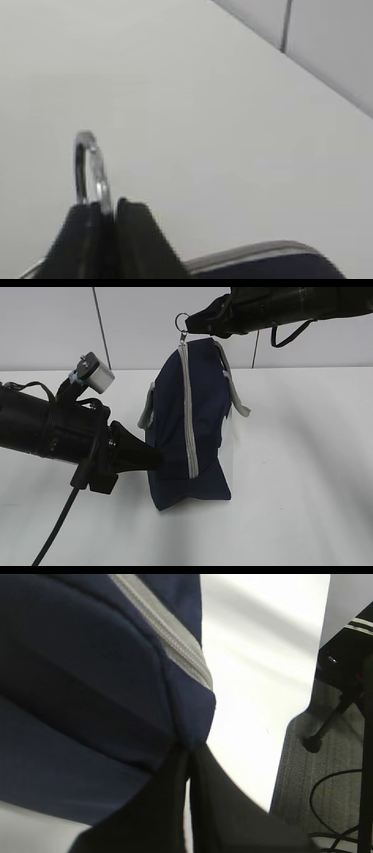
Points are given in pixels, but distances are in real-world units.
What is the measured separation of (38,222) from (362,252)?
0.219m

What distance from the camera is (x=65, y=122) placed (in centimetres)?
50.9

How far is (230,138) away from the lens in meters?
0.490

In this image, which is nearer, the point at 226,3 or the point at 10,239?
the point at 10,239

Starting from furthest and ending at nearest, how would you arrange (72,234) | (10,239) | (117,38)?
(117,38), (10,239), (72,234)

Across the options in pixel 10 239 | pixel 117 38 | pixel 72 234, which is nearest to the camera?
pixel 72 234

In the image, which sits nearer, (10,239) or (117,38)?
(10,239)

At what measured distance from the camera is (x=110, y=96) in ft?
1.732

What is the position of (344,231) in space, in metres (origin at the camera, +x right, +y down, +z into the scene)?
(0.102, 0.060, 0.432)

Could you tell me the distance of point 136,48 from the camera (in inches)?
22.32

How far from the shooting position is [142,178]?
46.9cm

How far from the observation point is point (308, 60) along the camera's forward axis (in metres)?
0.541

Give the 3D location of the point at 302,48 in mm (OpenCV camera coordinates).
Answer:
(97, -77, 543)

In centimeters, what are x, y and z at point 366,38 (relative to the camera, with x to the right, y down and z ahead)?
(12.9, -7.4, 47.3)

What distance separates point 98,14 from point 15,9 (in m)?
0.089

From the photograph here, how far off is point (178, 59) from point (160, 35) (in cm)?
3.9

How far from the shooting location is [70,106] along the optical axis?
522 mm

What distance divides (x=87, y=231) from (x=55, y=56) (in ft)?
1.590

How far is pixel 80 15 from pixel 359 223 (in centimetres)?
32.6

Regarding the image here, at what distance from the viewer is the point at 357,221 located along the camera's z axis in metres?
0.437

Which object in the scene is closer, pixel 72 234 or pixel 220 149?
pixel 72 234

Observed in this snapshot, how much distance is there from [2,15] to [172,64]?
19.4 centimetres

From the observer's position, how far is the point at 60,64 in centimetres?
55.8
